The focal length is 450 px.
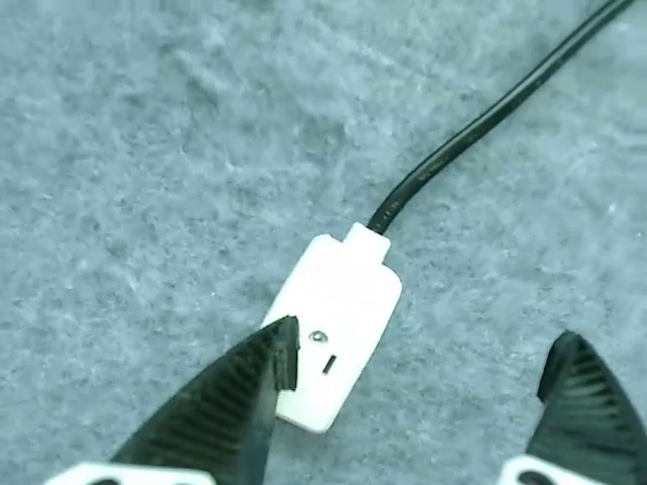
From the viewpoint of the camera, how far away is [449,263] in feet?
0.458

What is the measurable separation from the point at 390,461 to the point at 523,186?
9.7 cm

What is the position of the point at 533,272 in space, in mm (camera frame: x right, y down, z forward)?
(60, 9, 140)

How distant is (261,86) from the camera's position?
0.132 metres

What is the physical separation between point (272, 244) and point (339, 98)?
47mm

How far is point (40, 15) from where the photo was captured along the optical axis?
12.7 centimetres

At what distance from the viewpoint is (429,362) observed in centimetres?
14.2

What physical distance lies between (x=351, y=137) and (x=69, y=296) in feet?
0.317

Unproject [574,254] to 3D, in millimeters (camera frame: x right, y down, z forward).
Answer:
(73, 3, 141)

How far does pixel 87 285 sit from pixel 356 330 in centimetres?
8.1

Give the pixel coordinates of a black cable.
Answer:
(489, 114)

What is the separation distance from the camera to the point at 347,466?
0.149 meters

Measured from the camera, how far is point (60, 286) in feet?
0.447

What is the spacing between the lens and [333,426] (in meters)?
0.147

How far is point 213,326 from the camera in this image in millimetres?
140

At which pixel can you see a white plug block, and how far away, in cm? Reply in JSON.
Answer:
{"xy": [335, 343], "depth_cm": 12.5}
